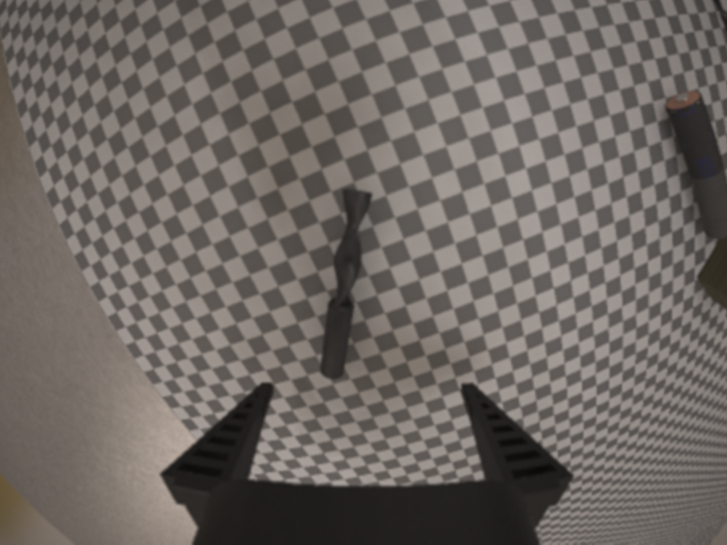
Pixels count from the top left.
What vertical jog, in the gripper frame, puts the fingertips in line with the battery near [703, 162], in centimeters? Answer in JSON. Count down as positive. Answer: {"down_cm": -9.1}
What vertical jog, in the gripper frame, puts the fingertips in line with the drill bit near [345, 281], in centimeters? Answer in JSON. Use signs: + is down. Answer: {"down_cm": -3.8}
What vertical jog, in the gripper frame, puts the fingertips in line with the spot at [518, 395], in centimeters? Answer in JSON. Count down as positive. Answer: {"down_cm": 2.6}
What vertical jog, in the gripper frame, puts the fingertips in line with the spot at [187, 252], in centimeters? Answer in JSON. Positive means down. Answer: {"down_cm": -4.5}
What vertical jog, in the gripper frame, puts the fingertips in line with the spot at [610, 84], in centimeters? Answer in JSON. Count down as positive. Answer: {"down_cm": -11.4}
left or right of the gripper, the spot at [610, 84]? Answer in JSON. Answer: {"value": "right"}
